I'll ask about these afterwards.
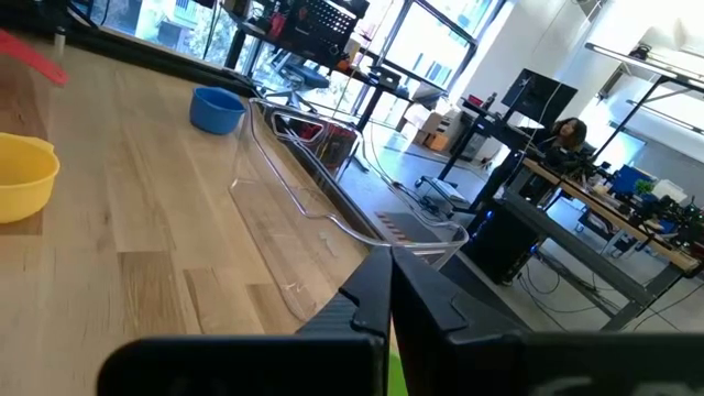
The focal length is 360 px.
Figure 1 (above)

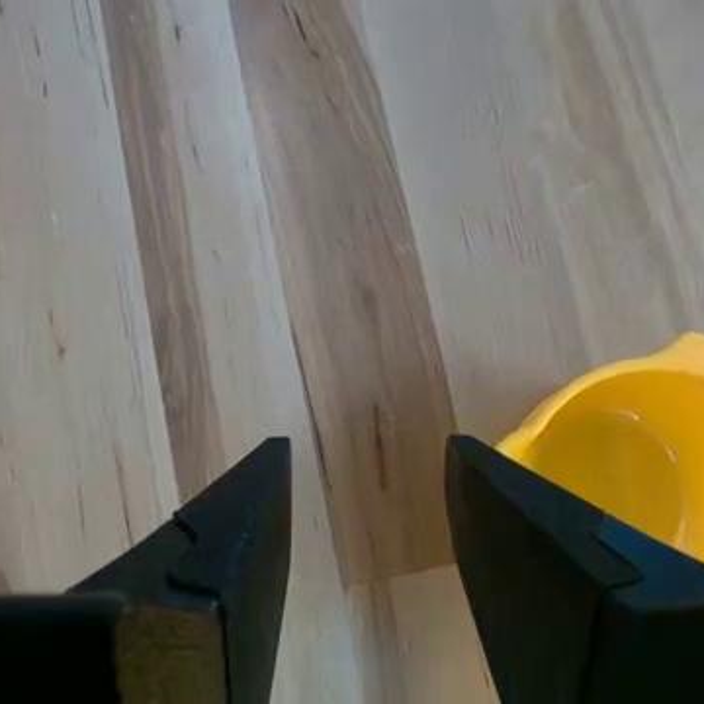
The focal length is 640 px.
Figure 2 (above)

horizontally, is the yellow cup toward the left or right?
right
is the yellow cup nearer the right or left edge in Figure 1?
left
